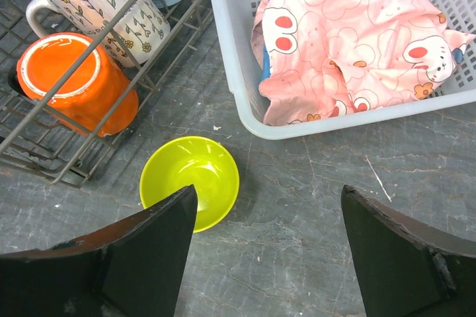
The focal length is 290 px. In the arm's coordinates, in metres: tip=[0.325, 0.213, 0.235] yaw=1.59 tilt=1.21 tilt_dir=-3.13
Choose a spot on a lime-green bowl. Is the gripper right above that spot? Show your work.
Lime-green bowl: pixel (192, 160)
Where the gripper would land: (266, 228)
Gap right in the picture ≈ -0.096 m
Gap up in the picture ≈ 0.085 m
Picture right, in the arm's axes = (cos(yaw), sin(yaw)) = (cos(1.59), sin(1.59)) = (-0.019, 1.000)
Picture up, in the arm's axes = (-sin(yaw), cos(yaw)) = (-1.000, -0.019)
Move = gap right * picture right + gap up * picture up = -0.096 * (-0.019, 1.000) + 0.085 * (-1.000, -0.019) = (-0.083, -0.098) m
Goal = tip + move = (0.325, 0.213) + (-0.083, -0.098) = (0.242, 0.115) m
Length of the move = sqrt((-0.083)^2 + (-0.098)^2) = 0.128 m
Lined up (within 0.02 m)? 0.128 >= 0.02, so no
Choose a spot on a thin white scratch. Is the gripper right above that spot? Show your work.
Thin white scratch: pixel (383, 188)
Where the gripper would land: (266, 228)
Gap right in the picture ≈ 0.155 m
Gap up in the picture ≈ 0.052 m
Picture right, in the arm's axes = (cos(yaw), sin(yaw)) = (cos(1.59), sin(1.59)) = (-0.019, 1.000)
Picture up, in the arm's axes = (-sin(yaw), cos(yaw)) = (-1.000, -0.019)
Move = gap right * picture right + gap up * picture up = 0.155 * (-0.019, 1.000) + 0.052 * (-1.000, -0.019) = (-0.055, 0.154) m
Goal = tip + move = (0.325, 0.213) + (-0.055, 0.154) = (0.270, 0.367) m
Length of the move = sqrt((-0.055)^2 + 0.154^2) = 0.164 m
Lined up (within 0.02 m)? 0.164 >= 0.02, so no
